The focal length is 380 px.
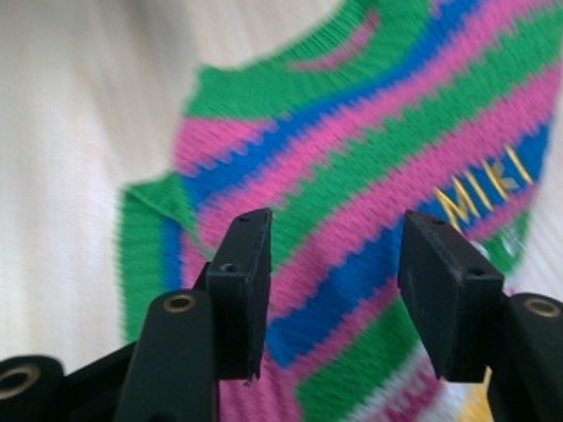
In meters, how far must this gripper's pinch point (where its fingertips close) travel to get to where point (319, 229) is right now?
0.012

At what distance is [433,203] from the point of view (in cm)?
12.5

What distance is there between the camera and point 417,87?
0.142 m

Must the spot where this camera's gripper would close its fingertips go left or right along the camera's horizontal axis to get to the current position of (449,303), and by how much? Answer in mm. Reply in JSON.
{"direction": "right", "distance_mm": 18}

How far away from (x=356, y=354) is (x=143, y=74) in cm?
14.8

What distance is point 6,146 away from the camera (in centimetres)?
17.1

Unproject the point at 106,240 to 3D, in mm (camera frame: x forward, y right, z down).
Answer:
(152, -68, 11)

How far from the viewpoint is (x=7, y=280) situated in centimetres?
15.2

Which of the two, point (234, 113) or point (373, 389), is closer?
point (373, 389)

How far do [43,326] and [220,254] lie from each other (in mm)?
107

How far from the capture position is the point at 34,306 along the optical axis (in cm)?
14.8

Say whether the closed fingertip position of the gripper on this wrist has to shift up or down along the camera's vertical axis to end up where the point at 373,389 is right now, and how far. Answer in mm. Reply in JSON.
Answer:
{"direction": "down", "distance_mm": 42}

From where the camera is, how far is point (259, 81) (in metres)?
0.164

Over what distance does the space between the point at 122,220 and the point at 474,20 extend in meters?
0.162

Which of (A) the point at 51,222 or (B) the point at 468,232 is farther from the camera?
(A) the point at 51,222

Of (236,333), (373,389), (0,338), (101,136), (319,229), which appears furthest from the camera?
(101,136)

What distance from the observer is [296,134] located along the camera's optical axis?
14.3cm

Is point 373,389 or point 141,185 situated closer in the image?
point 373,389

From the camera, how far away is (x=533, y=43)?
0.148 metres

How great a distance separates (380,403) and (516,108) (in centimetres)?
11.4

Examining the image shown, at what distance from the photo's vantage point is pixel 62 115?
0.566 feet

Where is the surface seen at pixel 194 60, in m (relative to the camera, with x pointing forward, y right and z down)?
(0.173, -0.039, -0.068)

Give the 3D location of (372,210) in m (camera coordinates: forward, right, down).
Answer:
(0.125, 0.030, 0.000)

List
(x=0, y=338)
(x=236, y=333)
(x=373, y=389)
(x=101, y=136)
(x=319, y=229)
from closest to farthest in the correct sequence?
(x=236, y=333) → (x=373, y=389) → (x=319, y=229) → (x=0, y=338) → (x=101, y=136)

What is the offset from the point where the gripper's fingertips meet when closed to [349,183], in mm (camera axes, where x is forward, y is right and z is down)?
(18, 9, -16)

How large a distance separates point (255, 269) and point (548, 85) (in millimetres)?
144

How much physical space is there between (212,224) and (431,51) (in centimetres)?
10.7
